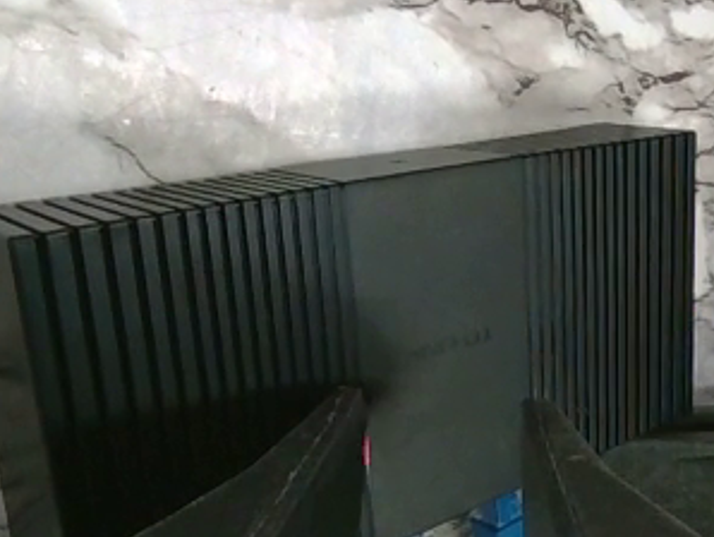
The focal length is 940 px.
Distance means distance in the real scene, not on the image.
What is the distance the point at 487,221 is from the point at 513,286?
0.01 m

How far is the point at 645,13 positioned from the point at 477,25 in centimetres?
5.4

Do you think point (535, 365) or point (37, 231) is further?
point (535, 365)

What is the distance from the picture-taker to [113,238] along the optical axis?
127 millimetres

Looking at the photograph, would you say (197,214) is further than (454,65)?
No

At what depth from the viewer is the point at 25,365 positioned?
12.5 cm

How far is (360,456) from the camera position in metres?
0.14

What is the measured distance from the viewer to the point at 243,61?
0.538 ft

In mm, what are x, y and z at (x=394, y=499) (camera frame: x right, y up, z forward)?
(7, -40, 161)

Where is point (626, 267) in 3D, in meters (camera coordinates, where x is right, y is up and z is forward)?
(0.055, 0.000, 0.187)

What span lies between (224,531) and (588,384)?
11.0 centimetres

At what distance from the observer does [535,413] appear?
13.2 centimetres

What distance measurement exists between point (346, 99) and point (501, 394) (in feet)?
0.20

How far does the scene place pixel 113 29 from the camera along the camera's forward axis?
0.497 feet

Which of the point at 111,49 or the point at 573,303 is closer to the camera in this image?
the point at 111,49

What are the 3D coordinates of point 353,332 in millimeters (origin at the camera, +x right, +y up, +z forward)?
(0, -10, 151)

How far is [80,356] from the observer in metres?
0.13

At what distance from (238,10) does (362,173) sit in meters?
0.04

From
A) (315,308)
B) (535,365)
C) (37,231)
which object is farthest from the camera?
(535,365)

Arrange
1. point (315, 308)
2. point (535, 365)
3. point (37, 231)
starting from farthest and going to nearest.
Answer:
point (535, 365), point (315, 308), point (37, 231)

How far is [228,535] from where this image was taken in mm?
91

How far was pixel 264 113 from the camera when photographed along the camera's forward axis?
0.550 feet

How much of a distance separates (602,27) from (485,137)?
43 mm
